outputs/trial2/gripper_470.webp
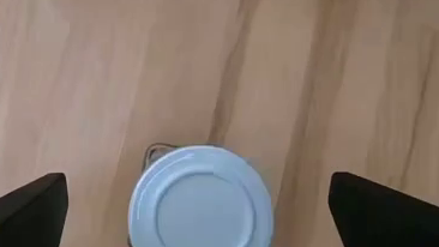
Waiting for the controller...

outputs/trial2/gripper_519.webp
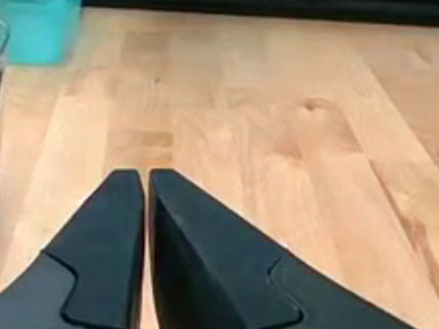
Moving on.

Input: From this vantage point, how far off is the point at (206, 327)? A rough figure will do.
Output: 3 inches
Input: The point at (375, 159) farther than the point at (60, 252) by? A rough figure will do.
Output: 17 inches
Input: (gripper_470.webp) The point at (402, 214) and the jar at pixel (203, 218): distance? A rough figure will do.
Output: 2 inches
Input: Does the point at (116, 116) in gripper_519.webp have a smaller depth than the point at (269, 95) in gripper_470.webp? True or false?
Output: false
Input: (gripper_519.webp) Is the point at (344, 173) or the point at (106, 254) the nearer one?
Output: the point at (106, 254)
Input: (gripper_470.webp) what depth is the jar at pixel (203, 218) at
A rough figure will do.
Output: 5 inches
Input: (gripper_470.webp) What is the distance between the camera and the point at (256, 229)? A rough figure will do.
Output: 5 inches
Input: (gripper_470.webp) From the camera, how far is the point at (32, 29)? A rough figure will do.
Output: 8 inches
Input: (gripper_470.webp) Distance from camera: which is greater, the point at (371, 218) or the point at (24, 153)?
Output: the point at (24, 153)
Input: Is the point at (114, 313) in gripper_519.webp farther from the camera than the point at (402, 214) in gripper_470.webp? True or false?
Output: false
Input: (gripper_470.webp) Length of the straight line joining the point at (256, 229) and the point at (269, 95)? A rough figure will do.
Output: 5 inches
